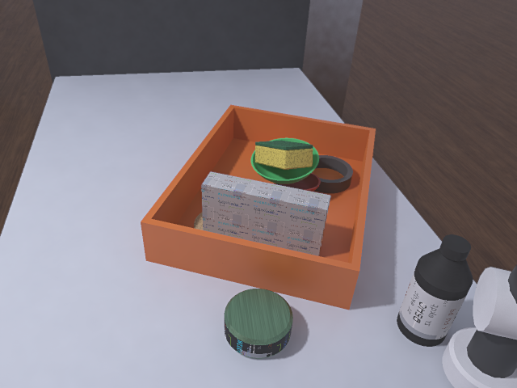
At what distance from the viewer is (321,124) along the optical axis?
874 mm

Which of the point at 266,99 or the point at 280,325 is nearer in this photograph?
the point at 280,325

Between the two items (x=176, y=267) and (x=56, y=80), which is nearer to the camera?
(x=176, y=267)

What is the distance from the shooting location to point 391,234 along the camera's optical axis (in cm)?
72.4

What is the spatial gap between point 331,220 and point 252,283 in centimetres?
20.0

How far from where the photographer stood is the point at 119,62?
1.19 m

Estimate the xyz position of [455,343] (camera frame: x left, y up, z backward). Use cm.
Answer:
(-23.3, -17.6, -51.7)

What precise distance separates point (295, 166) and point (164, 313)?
30.2 centimetres

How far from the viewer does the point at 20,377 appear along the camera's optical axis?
492 mm

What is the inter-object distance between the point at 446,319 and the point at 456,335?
26 mm

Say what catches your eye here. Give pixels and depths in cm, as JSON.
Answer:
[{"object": "sponge", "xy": [283, 154], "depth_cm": 69.3}, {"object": "bottle", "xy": [436, 293], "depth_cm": 49.9}]

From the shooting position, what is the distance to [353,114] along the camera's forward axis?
98.43 inches

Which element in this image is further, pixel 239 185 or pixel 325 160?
pixel 325 160

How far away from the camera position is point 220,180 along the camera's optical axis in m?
0.65

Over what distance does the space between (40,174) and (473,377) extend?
0.76 metres

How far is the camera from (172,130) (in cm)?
96.7

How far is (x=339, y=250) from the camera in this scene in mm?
680

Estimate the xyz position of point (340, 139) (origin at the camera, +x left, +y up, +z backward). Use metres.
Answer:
(-0.165, 0.110, -0.882)
